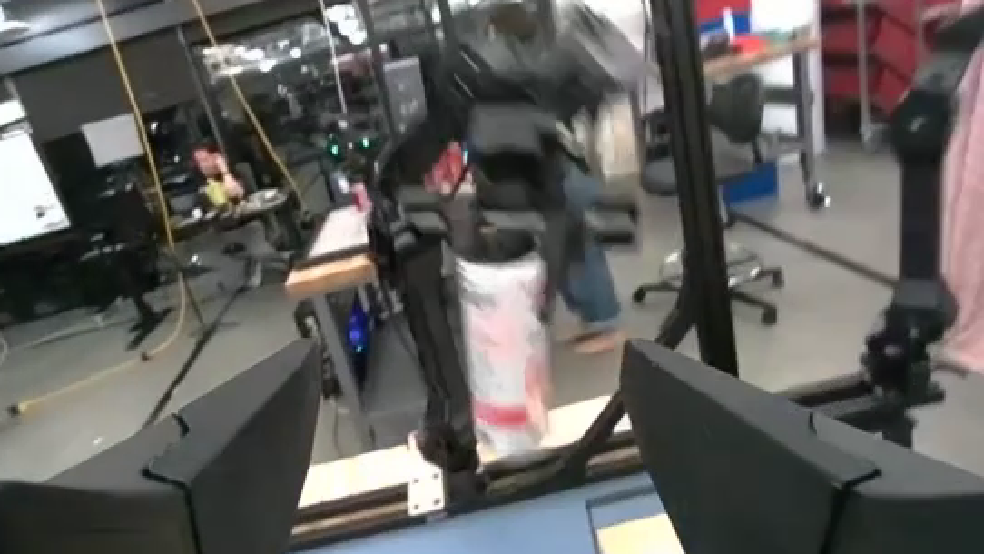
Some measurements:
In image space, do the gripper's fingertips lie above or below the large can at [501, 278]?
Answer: below
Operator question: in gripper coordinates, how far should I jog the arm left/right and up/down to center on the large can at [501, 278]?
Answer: right: 5.6 centimetres, then down: 11.4 centimetres
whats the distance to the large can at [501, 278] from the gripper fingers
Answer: ~36.2 centimetres
